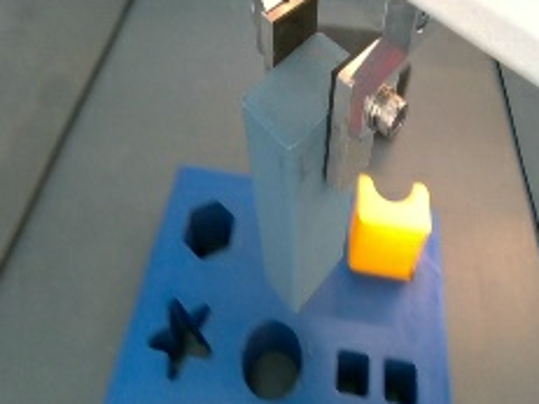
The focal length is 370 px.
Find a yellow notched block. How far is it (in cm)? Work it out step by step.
Pixel: (386, 239)
Endpoints: (383, 277), (394, 201)
Apparent size = √((394 − 383)² + (277 − 201)²) = 77 px
Physical size ≈ 5.3 cm
Depth = focal length × physical size ÷ apparent size = 370 × 5.3 ÷ 77 = 25.5 cm
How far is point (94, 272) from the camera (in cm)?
33.6
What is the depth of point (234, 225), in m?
0.311
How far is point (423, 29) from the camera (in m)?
0.097
